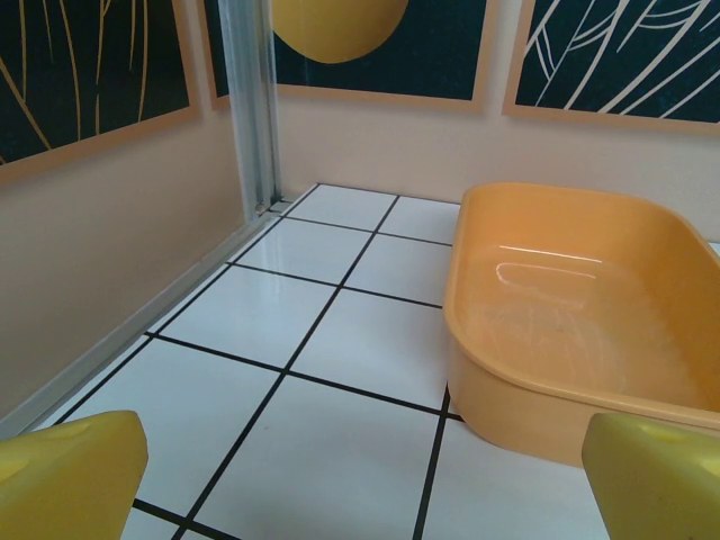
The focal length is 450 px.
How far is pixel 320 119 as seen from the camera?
501 mm

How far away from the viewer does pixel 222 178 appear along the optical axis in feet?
1.58

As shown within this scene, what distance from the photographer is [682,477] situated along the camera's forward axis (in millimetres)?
67

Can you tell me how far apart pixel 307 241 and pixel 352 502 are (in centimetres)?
25.7

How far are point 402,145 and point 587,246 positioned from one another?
8.54 inches

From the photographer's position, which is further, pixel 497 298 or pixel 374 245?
pixel 374 245

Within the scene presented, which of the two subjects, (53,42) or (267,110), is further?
(267,110)

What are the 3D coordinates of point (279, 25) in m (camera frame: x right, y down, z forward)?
(-0.082, -0.259, 0.462)

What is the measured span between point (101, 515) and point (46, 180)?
0.952 feet

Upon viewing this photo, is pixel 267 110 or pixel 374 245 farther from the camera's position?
pixel 267 110

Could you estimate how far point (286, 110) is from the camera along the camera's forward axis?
0.51 metres

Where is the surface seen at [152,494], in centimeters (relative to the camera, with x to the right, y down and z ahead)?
(-9.7, 10.5, 20.9)

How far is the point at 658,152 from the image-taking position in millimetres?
412

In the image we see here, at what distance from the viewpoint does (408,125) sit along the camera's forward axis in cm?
47.3

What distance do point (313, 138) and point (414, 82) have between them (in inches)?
5.22

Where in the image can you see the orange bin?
(529,372)

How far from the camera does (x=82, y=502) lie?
75 mm

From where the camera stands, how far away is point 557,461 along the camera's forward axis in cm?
22.8
